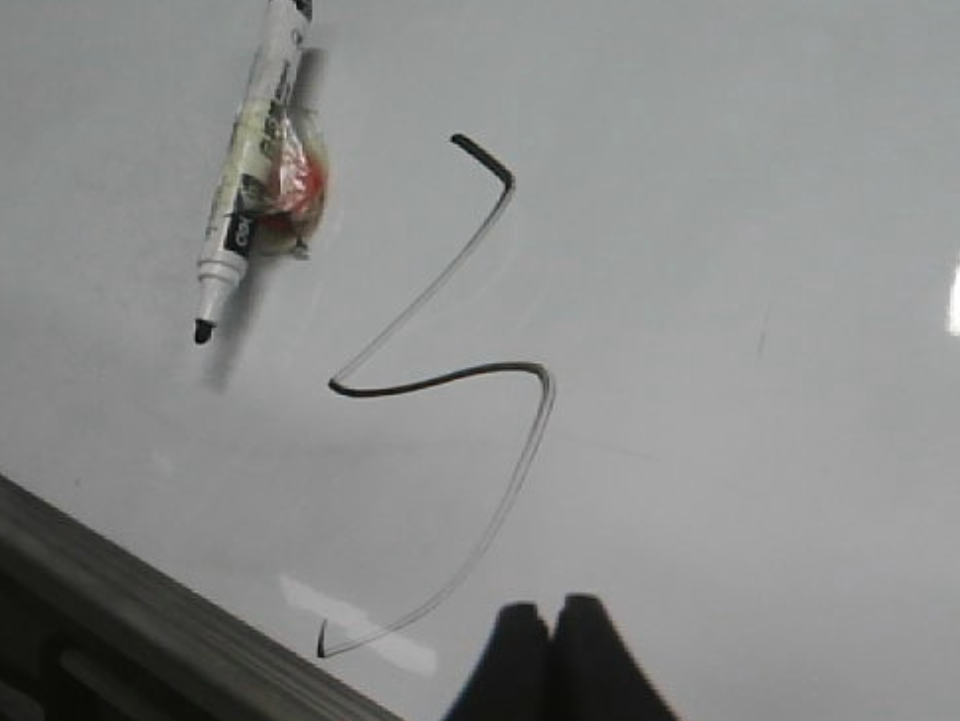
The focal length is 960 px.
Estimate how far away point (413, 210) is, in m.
0.32
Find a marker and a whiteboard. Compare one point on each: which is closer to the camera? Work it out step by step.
Marker: at (243, 188), depth ≈ 32.2 cm
Whiteboard: at (872, 530), depth ≈ 23.6 cm
Depths: 23.6 < 32.2
Closer: whiteboard
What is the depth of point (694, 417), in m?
0.26
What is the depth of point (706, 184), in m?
0.28
